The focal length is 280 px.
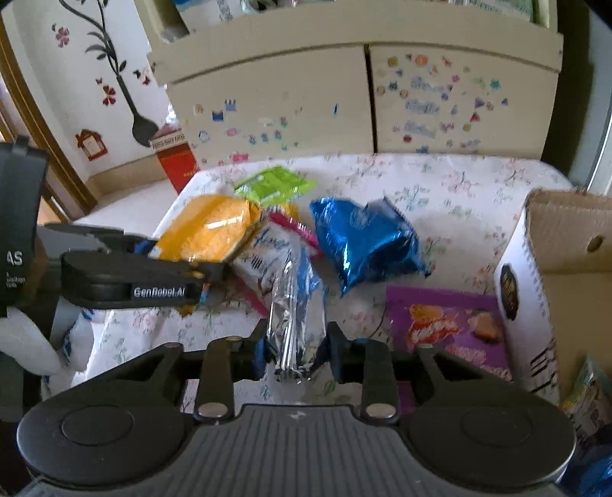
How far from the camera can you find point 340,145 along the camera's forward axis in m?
0.350

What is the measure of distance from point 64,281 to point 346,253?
0.169m

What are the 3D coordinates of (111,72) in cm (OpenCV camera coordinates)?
(-65.4, -66.9, 67.5)

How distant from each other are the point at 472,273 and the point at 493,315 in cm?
4.7

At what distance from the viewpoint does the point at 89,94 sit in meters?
0.737

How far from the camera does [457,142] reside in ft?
1.014

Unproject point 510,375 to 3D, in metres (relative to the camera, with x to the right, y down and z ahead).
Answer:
(0.126, 0.067, 0.122)

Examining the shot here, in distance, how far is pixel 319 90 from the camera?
29.5cm

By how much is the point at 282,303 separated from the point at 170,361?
6.0 centimetres

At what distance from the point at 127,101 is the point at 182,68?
75.5 cm

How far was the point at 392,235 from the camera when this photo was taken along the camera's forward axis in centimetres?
18.5

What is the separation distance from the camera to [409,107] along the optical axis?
290 mm

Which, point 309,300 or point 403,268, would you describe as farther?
point 403,268

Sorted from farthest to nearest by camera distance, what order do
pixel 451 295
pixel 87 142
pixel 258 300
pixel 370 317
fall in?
pixel 87 142
pixel 258 300
pixel 370 317
pixel 451 295

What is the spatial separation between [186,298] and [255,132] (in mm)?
276

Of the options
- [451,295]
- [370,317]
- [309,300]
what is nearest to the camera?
[309,300]

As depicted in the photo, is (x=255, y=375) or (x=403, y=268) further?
(x=403, y=268)

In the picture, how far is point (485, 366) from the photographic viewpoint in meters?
0.127

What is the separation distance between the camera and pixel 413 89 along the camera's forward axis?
0.888 ft

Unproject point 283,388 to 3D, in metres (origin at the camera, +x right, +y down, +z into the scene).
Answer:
(-0.009, 0.086, 0.180)

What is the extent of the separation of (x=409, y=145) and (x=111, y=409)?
38.8 cm

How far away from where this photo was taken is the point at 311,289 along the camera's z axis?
0.134 metres

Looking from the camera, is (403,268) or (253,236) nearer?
(403,268)
